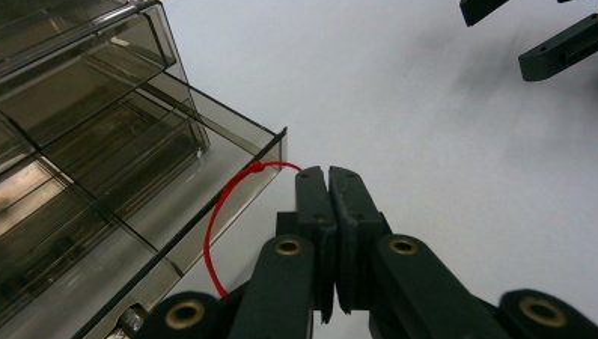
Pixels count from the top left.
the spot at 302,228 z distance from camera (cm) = 7.8
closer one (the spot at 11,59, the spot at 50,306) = spot at 11,59
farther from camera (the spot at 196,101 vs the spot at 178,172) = spot at 178,172
